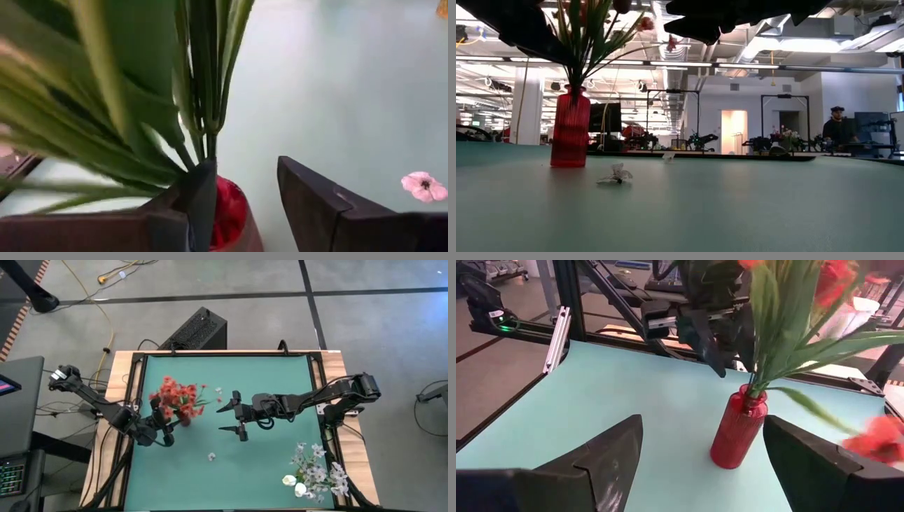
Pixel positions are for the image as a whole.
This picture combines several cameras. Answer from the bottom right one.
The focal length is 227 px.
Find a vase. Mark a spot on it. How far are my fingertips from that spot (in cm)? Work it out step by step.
Where the fingertips would meet: at (705, 425), depth ≈ 10.9 cm
Vase: at (737, 428), depth ≈ 29.1 cm
Ahead = object depth − fingertip depth = 29.1 − 10.9 = 18.2 cm
Right of the fingertips ≈ 5.9 cm
Down from the fingertips ≈ 3.5 cm
Total distance = √(ahead² + right² + down²) = √(18.2² + 5.9² + 3.5²) = 19.4 cm
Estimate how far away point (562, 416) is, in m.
0.383
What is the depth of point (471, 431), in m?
0.338
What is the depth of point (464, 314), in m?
2.195
